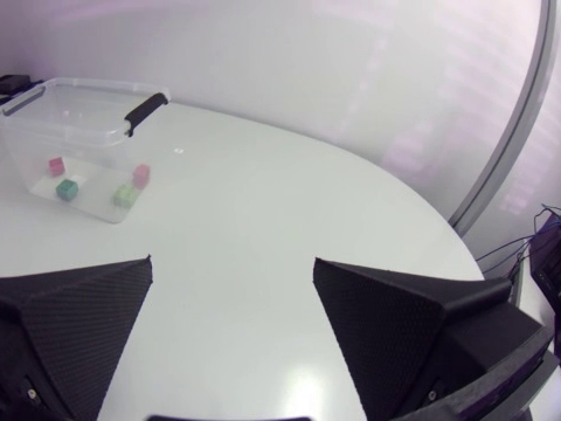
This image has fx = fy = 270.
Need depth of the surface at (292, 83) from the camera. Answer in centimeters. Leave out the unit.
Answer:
69.8
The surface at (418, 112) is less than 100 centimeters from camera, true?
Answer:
Yes
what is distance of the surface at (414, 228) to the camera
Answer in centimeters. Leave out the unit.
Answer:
58.4
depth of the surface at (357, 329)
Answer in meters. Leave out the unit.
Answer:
0.075
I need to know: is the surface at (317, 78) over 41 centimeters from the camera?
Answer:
Yes
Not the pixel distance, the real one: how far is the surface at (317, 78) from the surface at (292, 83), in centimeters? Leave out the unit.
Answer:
7.2
